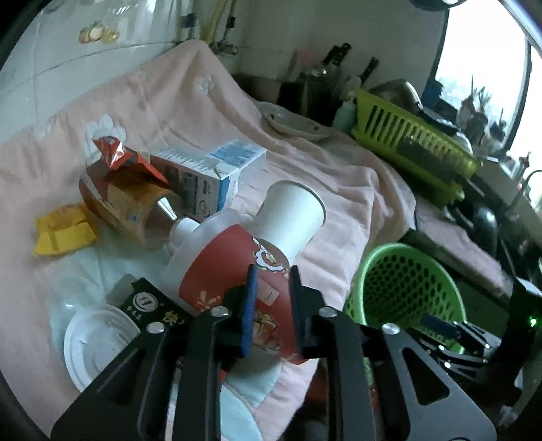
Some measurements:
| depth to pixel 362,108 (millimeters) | 452 |
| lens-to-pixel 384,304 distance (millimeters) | 422 |
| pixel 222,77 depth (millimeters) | 397 |
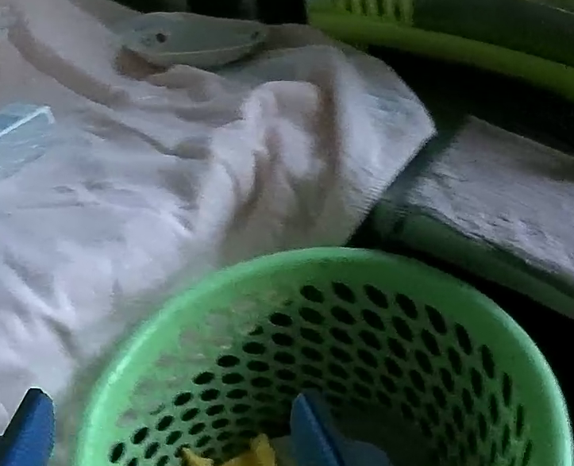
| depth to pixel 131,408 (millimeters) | 265 |
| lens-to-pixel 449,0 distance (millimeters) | 413 |
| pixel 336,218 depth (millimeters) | 340 |
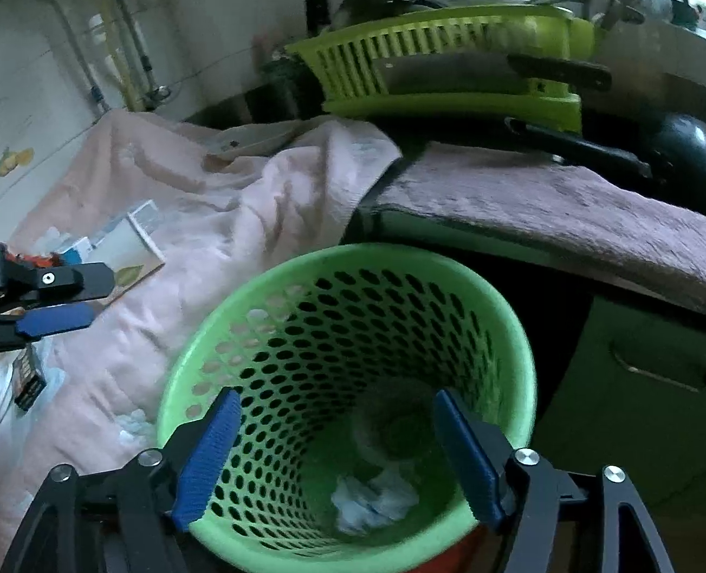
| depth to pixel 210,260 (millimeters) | 296 |
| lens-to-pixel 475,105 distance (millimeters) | 363 |
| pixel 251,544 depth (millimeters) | 138 |
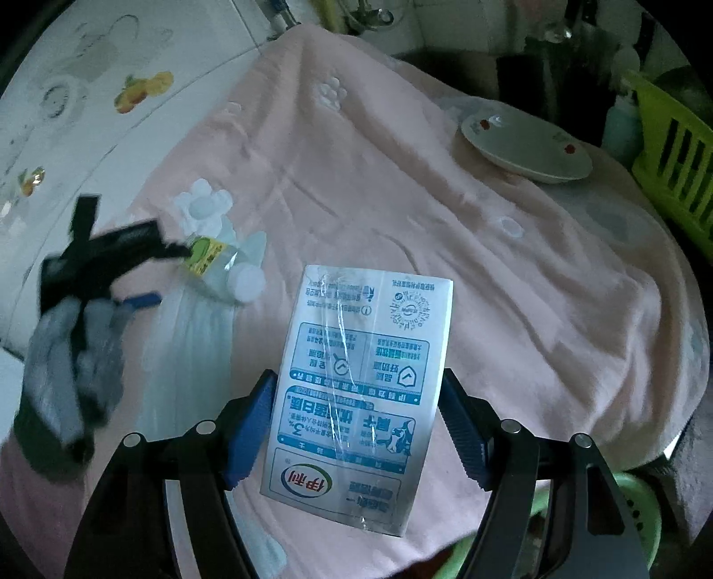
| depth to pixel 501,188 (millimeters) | 248 |
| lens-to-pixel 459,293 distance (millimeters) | 214 |
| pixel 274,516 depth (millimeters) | 164 |
